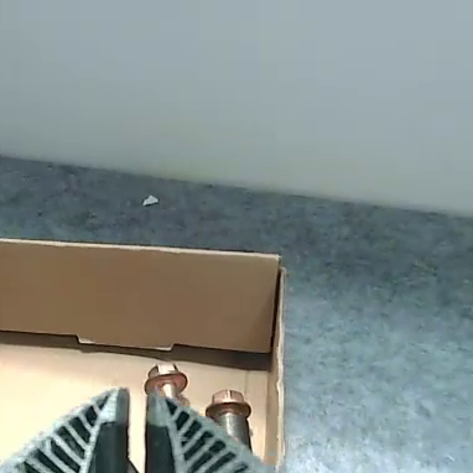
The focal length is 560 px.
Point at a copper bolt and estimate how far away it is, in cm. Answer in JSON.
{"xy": [166, 380], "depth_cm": 25.7}
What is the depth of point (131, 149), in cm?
41.1
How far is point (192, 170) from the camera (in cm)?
40.7
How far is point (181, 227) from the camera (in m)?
0.371
